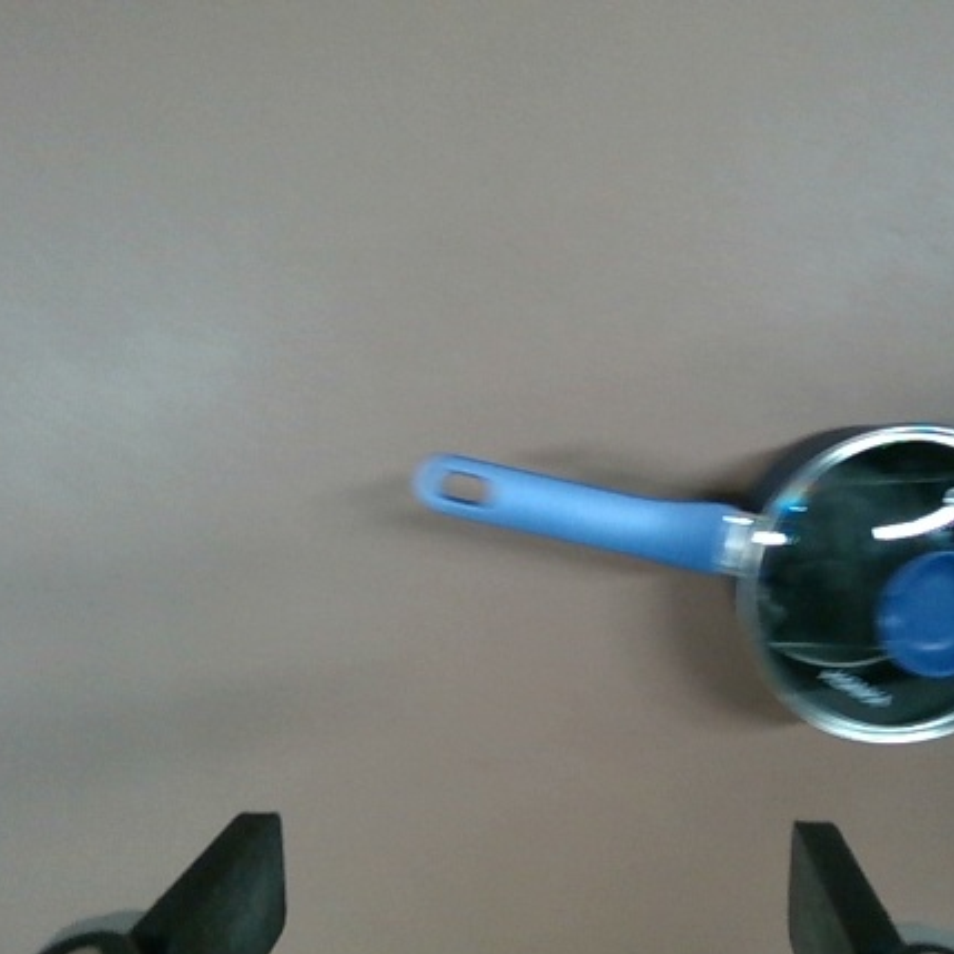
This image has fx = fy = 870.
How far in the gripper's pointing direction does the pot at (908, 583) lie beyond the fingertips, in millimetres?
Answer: 248 millimetres
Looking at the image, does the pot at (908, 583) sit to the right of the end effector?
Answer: yes
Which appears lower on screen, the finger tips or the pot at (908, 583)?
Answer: the finger tips
